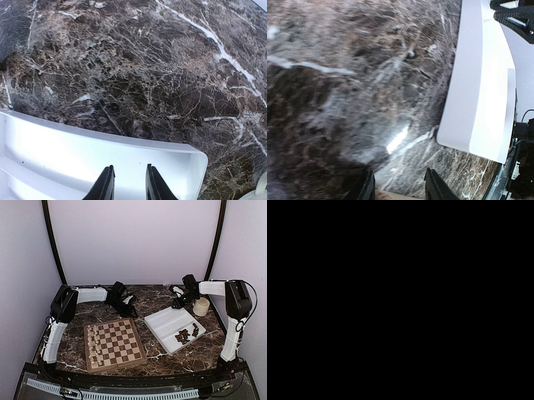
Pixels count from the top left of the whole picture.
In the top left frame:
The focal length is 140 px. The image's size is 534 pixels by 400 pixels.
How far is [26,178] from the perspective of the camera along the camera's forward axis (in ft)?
0.489

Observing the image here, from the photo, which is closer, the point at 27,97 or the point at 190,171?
the point at 190,171

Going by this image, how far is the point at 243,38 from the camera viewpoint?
135 millimetres

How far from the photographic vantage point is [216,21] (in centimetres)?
14.1

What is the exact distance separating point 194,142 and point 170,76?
7.3 centimetres

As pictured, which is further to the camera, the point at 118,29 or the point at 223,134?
the point at 118,29

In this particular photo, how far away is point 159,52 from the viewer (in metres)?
0.146

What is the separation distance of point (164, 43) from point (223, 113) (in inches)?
3.97

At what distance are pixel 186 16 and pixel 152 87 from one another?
0.103 m

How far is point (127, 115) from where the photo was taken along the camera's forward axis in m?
0.144

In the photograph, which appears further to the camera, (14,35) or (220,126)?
(14,35)

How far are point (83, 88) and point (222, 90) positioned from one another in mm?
155

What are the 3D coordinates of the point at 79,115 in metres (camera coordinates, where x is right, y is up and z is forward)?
(-0.056, -0.017, 0.151)

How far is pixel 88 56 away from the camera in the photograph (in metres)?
0.156

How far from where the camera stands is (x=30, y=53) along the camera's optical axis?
0.556 feet

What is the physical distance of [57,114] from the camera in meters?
0.154

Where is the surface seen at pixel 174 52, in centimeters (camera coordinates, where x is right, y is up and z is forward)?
(4.8, 5.2, 14.4)
